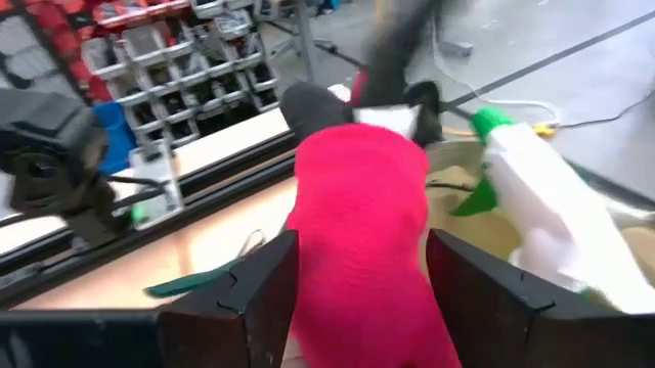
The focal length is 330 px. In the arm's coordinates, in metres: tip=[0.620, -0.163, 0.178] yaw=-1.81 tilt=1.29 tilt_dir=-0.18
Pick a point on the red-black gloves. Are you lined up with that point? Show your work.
Red-black gloves: pixel (357, 235)
Where the gripper would land if lowered straight down: (361, 241)
Gap right in the image ~ 0.000 m
Gap up in the image ~ 0.001 m
Image right, in the arm's axes = (cos(yaw), sin(yaw)) = (cos(-1.81), sin(-1.81)) = (-0.237, -0.972)
Image up, in the arm's axes = (-sin(yaw), cos(yaw)) = (0.972, -0.237)
Move = gap right * image right + gap up * image up = 0.000 * (-0.237, -0.972) + 0.001 * (0.972, -0.237) = (0.001, 0.000) m
New position = tip + move = (0.620, -0.163) + (0.001, 0.000) = (0.621, -0.163) m
Length of the move = sqrt(0.001**2 + 0.000**2) = 0.001 m
Lined up (within 0.02 m)? 0.001 < 0.02, so yes
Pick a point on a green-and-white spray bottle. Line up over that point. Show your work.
Green-and-white spray bottle: pixel (532, 221)
Where the gripper would land if lowered straight down: (361, 241)
Gap right in the image ~ 0.064 m
Gap up in the image ~ 0.013 m
Image right, in the arm's axes = (cos(yaw), sin(yaw)) = (cos(-1.81), sin(-1.81)) = (-0.237, -0.972)
Image up, in the arm's axes = (-sin(yaw), cos(yaw)) = (0.972, -0.237)
Move = gap right * image right + gap up * image up = 0.064 * (-0.237, -0.972) + 0.013 * (0.972, -0.237) = (-0.003, -0.065) m
New position = tip + move = (0.620, -0.163) + (-0.003, -0.065) = (0.617, -0.228) m
Length of the move = sqrt((-0.003)**2 + (-0.065)**2) = 0.065 m
Lined up before moving (within 0.02 m)? 0.065 >= 0.02, so no
